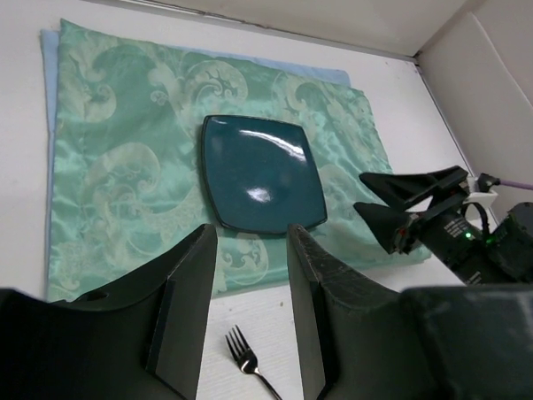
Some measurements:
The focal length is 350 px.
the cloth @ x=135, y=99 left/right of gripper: Left.
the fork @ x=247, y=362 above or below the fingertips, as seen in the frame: Below.
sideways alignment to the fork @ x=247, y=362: 1.1 cm left.
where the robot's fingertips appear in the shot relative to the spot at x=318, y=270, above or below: Above.
